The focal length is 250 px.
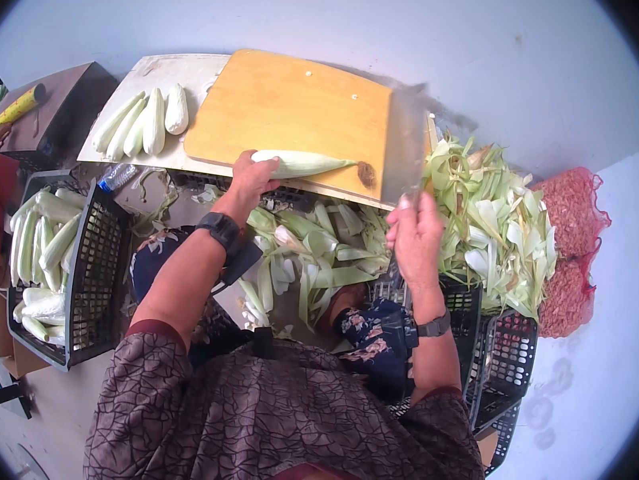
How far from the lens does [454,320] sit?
2.253 feet

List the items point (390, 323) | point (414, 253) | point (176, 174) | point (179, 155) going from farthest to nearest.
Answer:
point (176, 174), point (179, 155), point (390, 323), point (414, 253)

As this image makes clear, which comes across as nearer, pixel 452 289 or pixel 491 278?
pixel 491 278

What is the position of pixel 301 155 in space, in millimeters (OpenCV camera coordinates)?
(-32, -152, 427)

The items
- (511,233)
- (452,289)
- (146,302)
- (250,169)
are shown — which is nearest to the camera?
(146,302)

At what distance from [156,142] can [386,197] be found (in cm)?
44.9

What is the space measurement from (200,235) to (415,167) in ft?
0.941

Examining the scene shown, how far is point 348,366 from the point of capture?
1.381 feet

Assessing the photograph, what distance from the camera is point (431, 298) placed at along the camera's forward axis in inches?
11.08

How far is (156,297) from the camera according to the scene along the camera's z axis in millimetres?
213

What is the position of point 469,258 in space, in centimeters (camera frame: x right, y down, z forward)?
(43.5, 5.1, 61.3)

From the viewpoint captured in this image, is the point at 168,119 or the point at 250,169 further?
the point at 168,119

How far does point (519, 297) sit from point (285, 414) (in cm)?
86.9

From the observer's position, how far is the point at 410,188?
30.9 centimetres

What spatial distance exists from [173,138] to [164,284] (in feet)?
1.203

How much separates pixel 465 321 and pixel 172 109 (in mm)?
967

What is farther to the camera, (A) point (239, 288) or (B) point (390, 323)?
(A) point (239, 288)

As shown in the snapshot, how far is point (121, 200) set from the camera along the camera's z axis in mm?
656

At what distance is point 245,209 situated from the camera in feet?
1.066

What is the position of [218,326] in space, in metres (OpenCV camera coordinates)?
(-0.161, 0.138, 0.351)

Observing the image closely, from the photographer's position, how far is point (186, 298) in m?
0.228

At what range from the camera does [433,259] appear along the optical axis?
0.277 m

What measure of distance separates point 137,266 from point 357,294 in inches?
23.65
